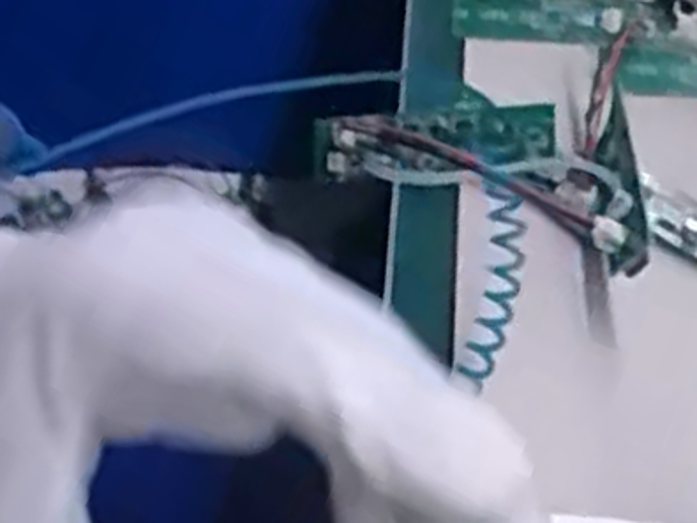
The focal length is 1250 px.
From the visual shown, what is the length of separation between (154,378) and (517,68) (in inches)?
12.39

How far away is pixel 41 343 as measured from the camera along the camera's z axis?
0.645 feet

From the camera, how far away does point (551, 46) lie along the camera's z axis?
0.466m

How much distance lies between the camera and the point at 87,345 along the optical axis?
195mm

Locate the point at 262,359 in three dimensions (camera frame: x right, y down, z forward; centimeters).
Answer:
(-1.3, 1.4, 18.3)

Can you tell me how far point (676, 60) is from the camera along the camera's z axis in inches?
17.56

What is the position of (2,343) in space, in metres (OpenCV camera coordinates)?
(-0.056, 0.013, 0.203)

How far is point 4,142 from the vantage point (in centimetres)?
29.8

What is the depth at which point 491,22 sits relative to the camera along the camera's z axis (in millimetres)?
470

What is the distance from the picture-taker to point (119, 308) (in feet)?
0.635

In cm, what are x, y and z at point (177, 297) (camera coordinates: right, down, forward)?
(-2.6, 0.6, 19.2)

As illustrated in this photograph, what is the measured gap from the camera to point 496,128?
0.409 m

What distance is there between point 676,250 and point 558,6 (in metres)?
0.126

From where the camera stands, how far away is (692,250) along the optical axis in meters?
0.377
